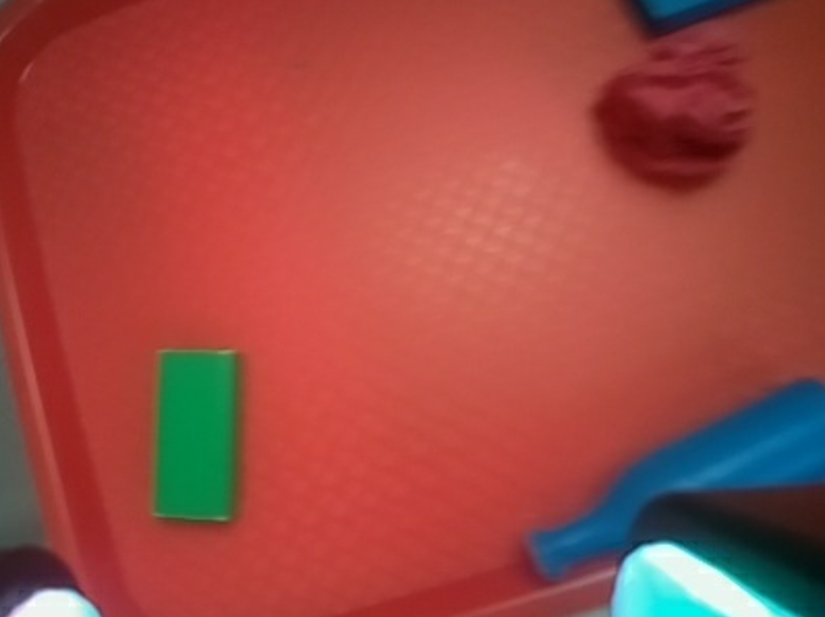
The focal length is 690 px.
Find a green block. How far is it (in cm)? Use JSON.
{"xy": [200, 379], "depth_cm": 28.9}
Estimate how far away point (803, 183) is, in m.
0.276
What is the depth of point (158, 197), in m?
0.307
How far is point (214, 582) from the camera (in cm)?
28.7
